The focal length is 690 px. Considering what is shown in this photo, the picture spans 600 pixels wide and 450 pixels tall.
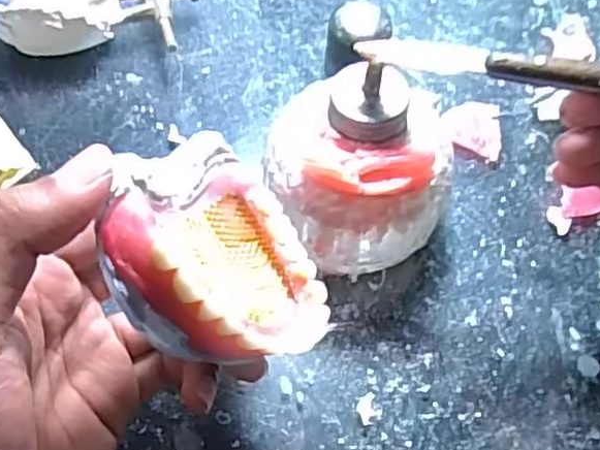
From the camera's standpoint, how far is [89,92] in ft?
1.108

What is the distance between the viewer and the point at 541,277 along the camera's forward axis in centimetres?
29.5

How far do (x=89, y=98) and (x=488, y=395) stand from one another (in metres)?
0.225

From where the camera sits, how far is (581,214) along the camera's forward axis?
1.012ft

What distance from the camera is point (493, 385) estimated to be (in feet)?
0.870

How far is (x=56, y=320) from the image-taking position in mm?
207

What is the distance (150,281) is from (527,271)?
17.9 centimetres

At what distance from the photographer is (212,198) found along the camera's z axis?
0.717 ft

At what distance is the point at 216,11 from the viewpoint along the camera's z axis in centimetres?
37.1

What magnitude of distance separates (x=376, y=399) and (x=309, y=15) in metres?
0.209

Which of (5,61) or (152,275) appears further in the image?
(5,61)

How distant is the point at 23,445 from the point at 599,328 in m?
0.226

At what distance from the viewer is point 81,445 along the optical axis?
0.207 metres

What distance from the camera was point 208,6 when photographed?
37.2 centimetres

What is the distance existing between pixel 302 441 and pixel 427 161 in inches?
4.39

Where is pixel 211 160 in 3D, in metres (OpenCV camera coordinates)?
(-0.028, -0.019, 0.220)

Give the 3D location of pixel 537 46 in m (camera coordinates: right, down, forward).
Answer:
(0.121, -0.088, 0.368)

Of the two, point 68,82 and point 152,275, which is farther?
point 68,82

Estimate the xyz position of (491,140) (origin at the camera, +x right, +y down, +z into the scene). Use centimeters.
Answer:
(8.8, -3.7, 32.8)
